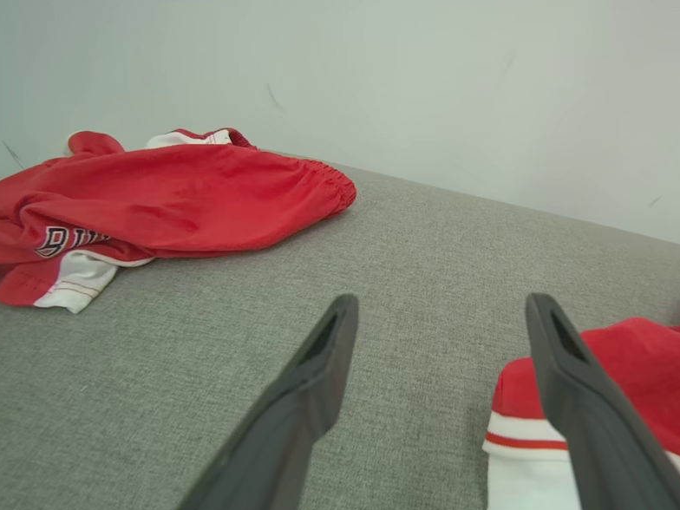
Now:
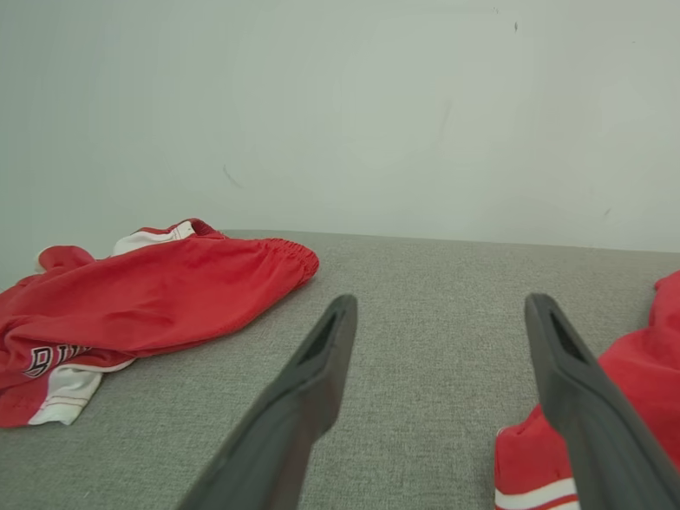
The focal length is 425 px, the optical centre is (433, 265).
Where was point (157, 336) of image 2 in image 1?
[179, 238]
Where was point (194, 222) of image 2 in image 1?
[232, 132]
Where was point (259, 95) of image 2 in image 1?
[315, 12]
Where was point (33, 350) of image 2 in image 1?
[48, 228]
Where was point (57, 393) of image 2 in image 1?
[68, 278]
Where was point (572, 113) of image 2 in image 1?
[643, 86]
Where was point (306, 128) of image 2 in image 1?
[358, 56]
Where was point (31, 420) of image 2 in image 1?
[38, 301]
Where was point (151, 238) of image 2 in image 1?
[185, 140]
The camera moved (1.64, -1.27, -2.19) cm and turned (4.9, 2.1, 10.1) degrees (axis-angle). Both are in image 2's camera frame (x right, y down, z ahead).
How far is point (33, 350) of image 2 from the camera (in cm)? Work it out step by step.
In image 1: (48, 228)
Lens distortion: too large to triangulate
Depth ≈ 21.7 cm
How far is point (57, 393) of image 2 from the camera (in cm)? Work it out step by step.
In image 1: (68, 278)
Lens distortion: too large to triangulate
Depth ≈ 22.7 cm
